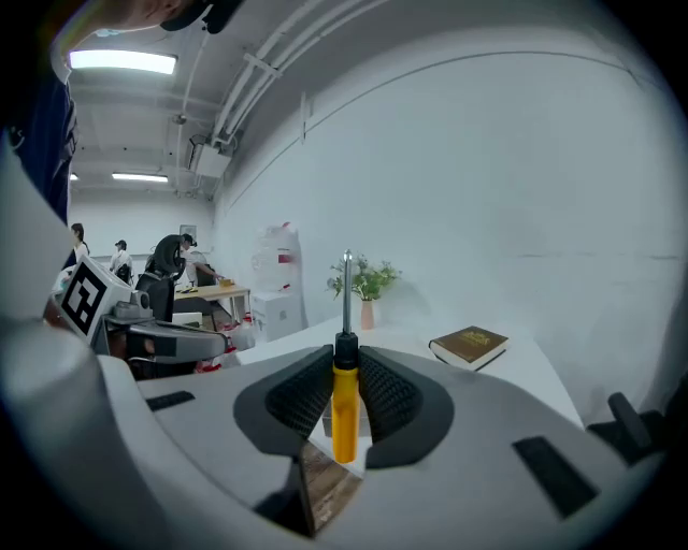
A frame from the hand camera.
1. Find the depth of the screwdriver at pixel x=344, y=408. Give it in m. Format: JSON
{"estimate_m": 0.100}
2. Compare the spot at pixel x=286, y=366 with the spot at pixel x=248, y=140: which one is closer to the camera? Format: JSON
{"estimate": "spot at pixel x=286, y=366"}
3. What's the depth to the spot at pixel x=306, y=161 in m? Format: JSON
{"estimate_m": 1.146}
4. Which has more distance from the camera: the spot at pixel x=321, y=200 or the spot at pixel x=421, y=263? Format: JSON
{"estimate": "spot at pixel x=321, y=200"}
